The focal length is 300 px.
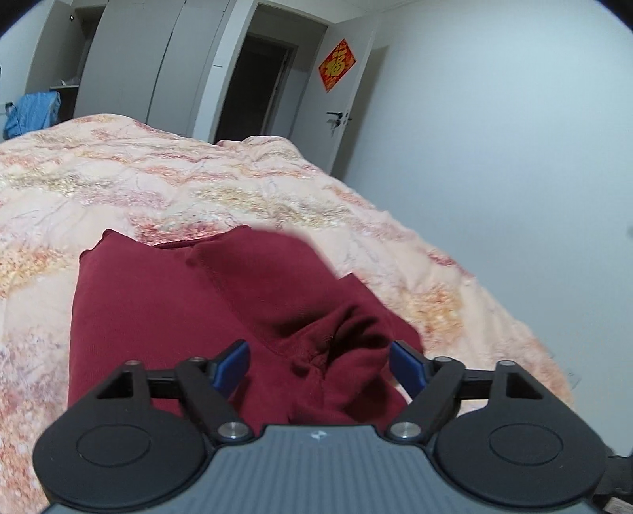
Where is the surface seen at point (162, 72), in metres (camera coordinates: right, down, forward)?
(-1.478, -1.879, 1.969)

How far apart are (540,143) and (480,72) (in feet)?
2.266

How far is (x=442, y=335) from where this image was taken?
0.352m

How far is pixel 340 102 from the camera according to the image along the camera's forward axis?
2183 mm

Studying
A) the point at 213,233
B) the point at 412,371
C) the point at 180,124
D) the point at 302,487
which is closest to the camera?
the point at 302,487

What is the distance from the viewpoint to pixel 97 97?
5.816ft

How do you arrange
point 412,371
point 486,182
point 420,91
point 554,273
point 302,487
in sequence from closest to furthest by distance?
point 302,487 < point 412,371 < point 554,273 < point 486,182 < point 420,91

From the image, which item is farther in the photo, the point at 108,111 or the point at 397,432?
the point at 108,111

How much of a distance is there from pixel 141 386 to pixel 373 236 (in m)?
0.544

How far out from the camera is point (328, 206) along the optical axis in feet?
2.262

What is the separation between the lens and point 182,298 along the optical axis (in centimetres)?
20.2

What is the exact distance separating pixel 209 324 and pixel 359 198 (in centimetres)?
79.8

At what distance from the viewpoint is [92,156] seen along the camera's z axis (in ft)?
2.116

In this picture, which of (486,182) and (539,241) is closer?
(539,241)

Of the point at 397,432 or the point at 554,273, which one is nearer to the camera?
the point at 397,432

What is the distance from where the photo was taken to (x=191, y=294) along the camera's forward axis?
21.2 centimetres

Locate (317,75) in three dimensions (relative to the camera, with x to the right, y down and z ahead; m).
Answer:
(-0.035, -1.980, 2.456)

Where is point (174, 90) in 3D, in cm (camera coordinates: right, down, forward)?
(-137.9, -172.9, 212.3)

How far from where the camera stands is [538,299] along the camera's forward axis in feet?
3.888

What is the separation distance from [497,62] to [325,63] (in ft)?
5.599

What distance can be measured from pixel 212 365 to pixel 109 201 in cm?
46.6

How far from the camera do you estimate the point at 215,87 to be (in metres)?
2.288

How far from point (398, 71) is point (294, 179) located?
6.772ft
